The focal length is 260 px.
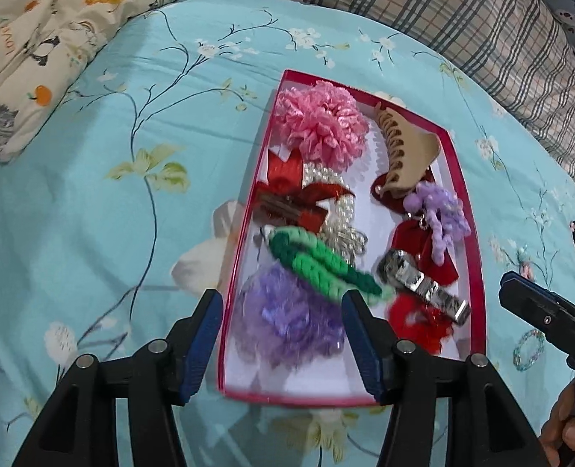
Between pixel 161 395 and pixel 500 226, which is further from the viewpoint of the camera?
pixel 500 226

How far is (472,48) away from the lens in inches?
11.64

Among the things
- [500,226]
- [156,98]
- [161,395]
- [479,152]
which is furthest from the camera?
[479,152]

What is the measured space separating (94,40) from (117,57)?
2.36 inches

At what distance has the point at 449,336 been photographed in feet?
0.58

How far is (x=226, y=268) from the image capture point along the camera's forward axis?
0.17m

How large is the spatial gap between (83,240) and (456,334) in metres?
0.32

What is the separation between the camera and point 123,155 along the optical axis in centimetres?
18.3

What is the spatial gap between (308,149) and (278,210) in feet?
0.21

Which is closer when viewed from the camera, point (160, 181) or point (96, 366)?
point (96, 366)

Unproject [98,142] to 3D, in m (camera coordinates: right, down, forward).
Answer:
(-0.169, -0.081, 0.181)

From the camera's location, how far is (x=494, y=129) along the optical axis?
334mm

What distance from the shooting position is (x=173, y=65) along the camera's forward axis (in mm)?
230

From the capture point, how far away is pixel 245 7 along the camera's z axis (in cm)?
27.7

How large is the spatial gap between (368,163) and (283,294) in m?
0.16

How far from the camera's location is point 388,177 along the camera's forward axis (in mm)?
211

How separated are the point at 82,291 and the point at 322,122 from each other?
8.58 inches

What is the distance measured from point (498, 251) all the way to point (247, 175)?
30.8 centimetres

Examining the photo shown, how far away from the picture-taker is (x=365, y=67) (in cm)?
28.7

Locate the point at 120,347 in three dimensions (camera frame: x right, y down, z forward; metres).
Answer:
(-0.104, 0.073, 0.131)

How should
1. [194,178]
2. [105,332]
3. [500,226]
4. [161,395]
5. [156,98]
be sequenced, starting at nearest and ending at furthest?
[161,395] < [105,332] < [194,178] < [156,98] < [500,226]

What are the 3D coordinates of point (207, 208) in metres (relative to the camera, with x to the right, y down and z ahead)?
(-0.058, -0.018, 0.185)

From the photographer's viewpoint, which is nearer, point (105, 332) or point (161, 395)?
point (161, 395)
